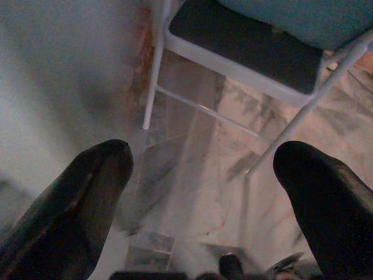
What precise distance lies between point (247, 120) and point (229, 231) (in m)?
0.430

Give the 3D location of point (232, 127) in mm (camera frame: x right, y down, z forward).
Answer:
(173, -50, 922)

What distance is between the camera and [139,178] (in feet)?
2.550

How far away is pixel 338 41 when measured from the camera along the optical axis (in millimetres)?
528

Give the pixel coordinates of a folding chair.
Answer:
[245, 41]

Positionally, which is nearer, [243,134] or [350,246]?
[350,246]

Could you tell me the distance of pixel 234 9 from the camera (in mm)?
569

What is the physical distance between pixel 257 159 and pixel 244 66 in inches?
17.62

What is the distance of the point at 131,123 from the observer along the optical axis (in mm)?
852

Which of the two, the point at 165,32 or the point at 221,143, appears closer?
the point at 165,32

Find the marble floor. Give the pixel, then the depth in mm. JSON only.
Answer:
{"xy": [192, 191], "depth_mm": 787}

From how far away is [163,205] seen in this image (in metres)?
0.752

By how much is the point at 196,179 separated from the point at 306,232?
734mm

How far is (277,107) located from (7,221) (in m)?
1.013

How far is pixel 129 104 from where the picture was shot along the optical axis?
2.892ft

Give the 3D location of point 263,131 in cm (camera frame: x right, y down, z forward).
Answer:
(29.7, -3.9, 93.2)

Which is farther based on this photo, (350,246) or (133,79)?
(133,79)

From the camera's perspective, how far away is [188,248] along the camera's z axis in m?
0.708

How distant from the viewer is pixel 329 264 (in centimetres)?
7.0
